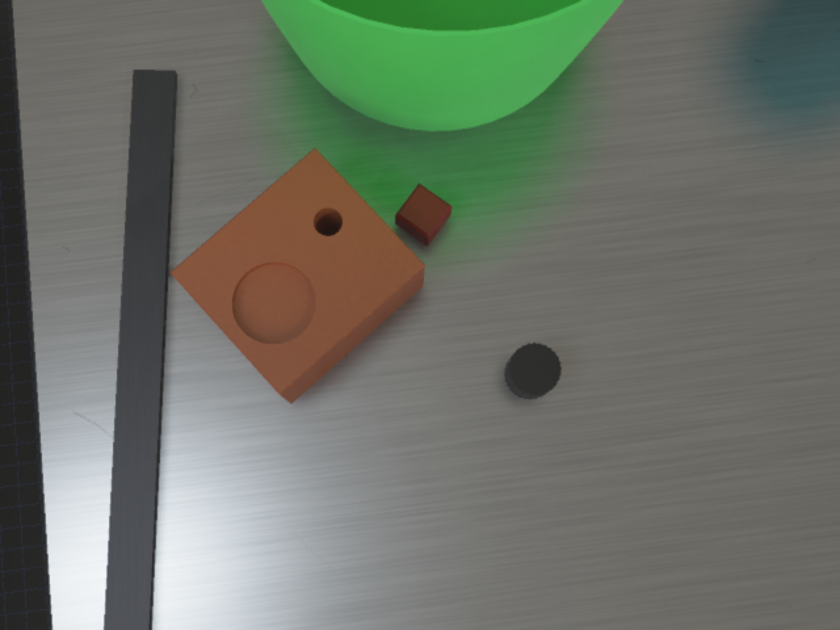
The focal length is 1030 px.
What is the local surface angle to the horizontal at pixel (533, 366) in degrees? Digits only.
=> 0
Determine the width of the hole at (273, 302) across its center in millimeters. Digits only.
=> 34
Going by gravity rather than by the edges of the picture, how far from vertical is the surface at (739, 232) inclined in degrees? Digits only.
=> 90
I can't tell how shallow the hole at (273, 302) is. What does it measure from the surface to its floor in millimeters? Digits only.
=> 4
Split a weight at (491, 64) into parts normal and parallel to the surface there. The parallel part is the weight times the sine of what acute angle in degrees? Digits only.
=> 83
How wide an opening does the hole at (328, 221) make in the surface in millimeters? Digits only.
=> 12
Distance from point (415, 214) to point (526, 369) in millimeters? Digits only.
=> 83
